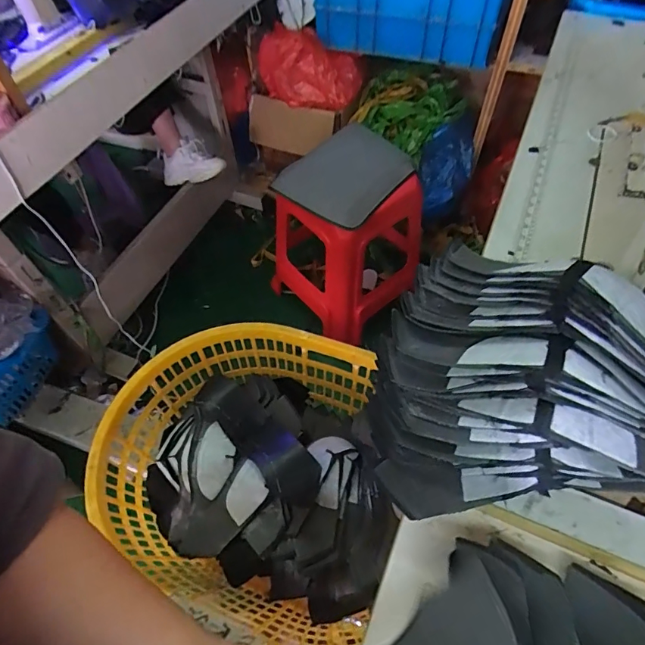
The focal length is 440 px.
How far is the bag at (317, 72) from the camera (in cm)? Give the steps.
Edge pixels: (257, 67), (362, 67)
True span ≈ 34.8 cm
Span in the image = 362 - 257 = 105 px
Distance from the camera = focal length · true span / span in the image = 440 · 34.8 / 105 = 145.8 cm
